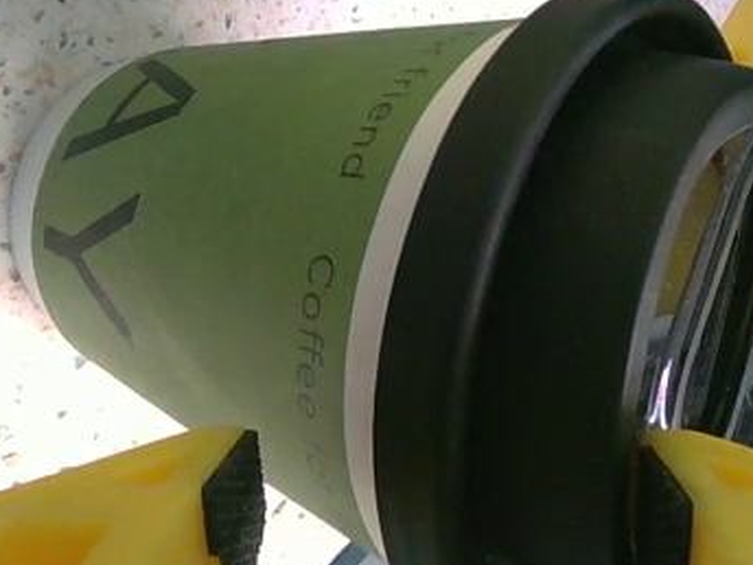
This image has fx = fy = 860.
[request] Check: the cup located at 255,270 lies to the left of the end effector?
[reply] Yep.
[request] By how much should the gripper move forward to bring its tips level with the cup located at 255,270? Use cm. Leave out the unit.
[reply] 1.8
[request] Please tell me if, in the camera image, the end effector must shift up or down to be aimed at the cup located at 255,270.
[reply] up
